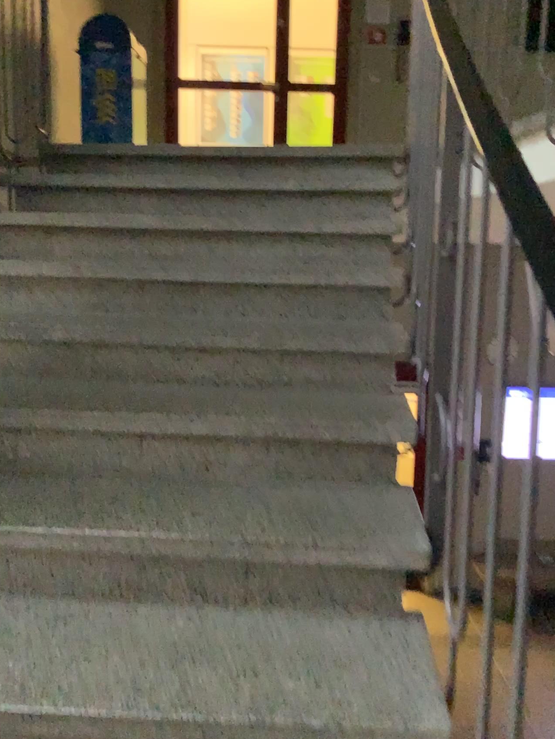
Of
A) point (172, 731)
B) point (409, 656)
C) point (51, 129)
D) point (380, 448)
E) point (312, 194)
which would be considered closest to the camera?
point (172, 731)

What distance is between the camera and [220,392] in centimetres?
183

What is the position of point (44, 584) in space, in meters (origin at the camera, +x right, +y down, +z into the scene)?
(-0.48, 0.44, 1.43)

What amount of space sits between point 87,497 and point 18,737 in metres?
0.52

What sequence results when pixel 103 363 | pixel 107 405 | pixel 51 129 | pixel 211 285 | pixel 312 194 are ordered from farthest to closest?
pixel 51 129 > pixel 312 194 > pixel 211 285 > pixel 103 363 > pixel 107 405

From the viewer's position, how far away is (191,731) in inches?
43.1

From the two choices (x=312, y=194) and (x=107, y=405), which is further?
(x=312, y=194)

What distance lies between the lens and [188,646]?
126 cm

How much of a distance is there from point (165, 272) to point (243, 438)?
898 millimetres

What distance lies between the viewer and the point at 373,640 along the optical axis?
1.30 metres

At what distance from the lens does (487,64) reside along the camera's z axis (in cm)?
248

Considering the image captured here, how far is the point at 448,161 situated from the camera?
4.44 feet

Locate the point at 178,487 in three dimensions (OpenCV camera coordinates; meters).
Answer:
(-0.23, 0.27, 1.62)

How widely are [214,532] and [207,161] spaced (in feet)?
5.84

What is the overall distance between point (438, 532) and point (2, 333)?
1.41 m

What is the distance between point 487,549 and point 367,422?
0.66 meters

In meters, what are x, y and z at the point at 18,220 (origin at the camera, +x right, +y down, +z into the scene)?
(-1.00, -0.58, 2.66)

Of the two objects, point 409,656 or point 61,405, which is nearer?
point 409,656

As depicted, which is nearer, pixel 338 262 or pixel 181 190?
pixel 338 262

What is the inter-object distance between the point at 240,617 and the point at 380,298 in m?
1.19

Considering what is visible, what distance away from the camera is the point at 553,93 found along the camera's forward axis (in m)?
2.08

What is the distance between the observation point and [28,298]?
2266 mm

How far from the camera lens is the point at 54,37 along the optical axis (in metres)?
3.44
